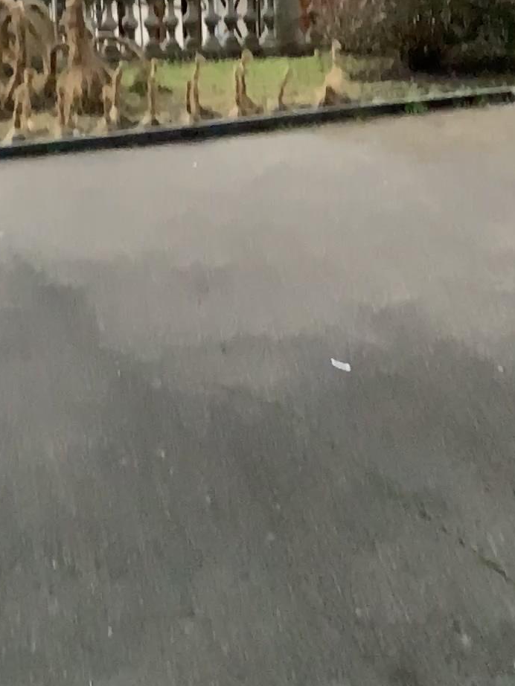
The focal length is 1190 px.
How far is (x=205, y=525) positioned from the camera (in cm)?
311

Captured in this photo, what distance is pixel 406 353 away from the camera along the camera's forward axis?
431 centimetres

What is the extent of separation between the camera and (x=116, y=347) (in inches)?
175

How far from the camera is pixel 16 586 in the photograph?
2.83m

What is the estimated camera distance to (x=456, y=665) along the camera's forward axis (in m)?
2.55

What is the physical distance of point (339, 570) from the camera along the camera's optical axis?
2893mm

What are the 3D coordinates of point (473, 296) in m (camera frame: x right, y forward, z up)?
(0.89, 4.91, 0.19)

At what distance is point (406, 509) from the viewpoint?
10.4 ft

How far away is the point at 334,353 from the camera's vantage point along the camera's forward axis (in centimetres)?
433

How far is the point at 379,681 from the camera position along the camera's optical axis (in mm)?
2497
